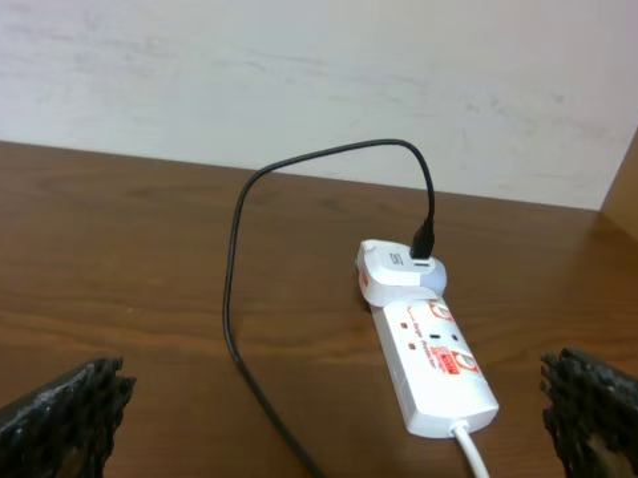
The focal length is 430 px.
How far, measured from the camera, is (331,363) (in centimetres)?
31.8

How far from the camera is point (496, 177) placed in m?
0.64

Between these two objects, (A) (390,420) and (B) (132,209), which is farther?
(B) (132,209)

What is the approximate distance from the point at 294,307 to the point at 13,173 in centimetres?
38.5

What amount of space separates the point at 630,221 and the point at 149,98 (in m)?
0.69

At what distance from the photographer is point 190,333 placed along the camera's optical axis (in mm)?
323

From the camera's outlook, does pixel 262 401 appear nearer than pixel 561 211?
Yes

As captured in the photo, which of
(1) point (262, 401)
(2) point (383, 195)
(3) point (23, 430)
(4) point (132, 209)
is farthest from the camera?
(2) point (383, 195)

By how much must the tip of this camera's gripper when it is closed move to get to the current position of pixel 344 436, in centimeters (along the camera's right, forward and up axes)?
(1.5, 17.3, -8.8)

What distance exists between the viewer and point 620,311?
432mm

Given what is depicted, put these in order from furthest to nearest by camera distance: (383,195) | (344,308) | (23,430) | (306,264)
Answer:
(383,195) > (306,264) > (344,308) > (23,430)

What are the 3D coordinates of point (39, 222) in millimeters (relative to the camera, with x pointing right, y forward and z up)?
(-274, 422, 16)

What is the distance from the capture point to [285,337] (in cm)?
33.4

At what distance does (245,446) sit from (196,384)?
5.6 cm

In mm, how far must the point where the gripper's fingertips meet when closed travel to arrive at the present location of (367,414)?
208

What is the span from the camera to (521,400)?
0.31 meters

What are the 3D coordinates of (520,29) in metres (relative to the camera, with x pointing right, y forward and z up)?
(0.255, 0.537, 0.265)

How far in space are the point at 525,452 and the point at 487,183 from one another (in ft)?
1.47

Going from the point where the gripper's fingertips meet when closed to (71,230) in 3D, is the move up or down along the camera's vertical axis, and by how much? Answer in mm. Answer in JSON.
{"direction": "up", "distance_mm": 43}

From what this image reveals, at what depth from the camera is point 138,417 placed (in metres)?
0.26

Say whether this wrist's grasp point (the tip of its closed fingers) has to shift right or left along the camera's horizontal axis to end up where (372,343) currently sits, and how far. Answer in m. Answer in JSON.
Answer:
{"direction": "right", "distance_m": 0.042}

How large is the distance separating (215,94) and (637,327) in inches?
21.03

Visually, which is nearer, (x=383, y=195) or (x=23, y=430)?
(x=23, y=430)

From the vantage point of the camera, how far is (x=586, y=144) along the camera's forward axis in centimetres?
62.5

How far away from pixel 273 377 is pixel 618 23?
0.61 metres

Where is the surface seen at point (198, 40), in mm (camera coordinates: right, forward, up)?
(-144, 516, 239)

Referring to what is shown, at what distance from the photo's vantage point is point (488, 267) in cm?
46.9
